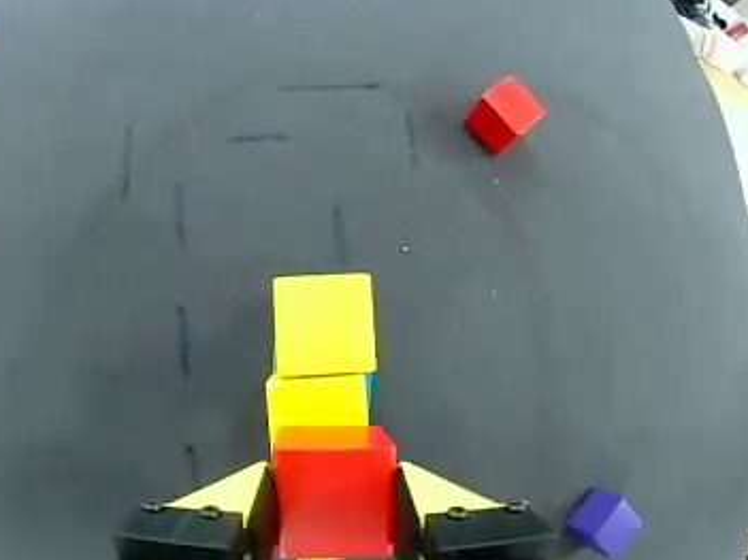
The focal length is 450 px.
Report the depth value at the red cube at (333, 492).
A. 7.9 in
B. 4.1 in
B
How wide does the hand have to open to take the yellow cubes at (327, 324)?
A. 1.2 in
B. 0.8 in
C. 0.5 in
A
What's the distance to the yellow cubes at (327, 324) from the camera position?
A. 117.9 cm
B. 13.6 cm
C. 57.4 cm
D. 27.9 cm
B
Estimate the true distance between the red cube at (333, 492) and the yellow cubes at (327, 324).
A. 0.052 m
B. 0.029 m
A
